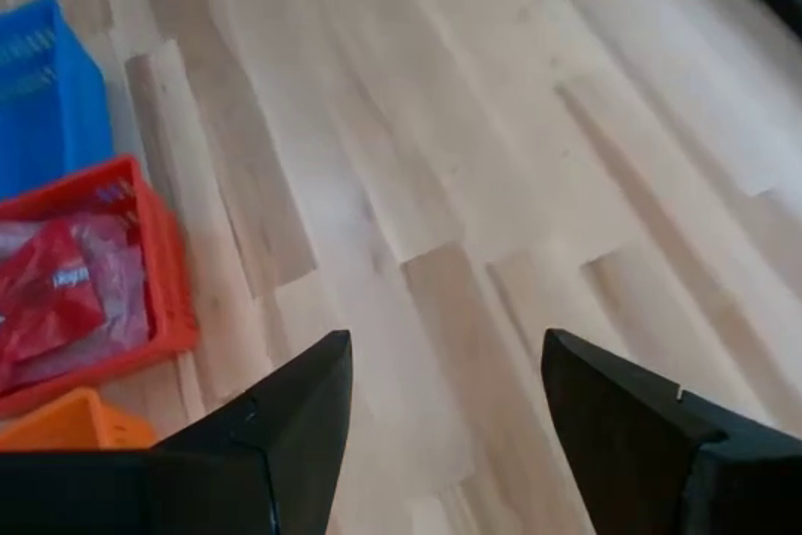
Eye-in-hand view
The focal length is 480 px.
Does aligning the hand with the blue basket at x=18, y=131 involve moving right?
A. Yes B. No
B
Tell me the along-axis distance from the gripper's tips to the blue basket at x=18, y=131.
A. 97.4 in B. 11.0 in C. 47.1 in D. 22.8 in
B
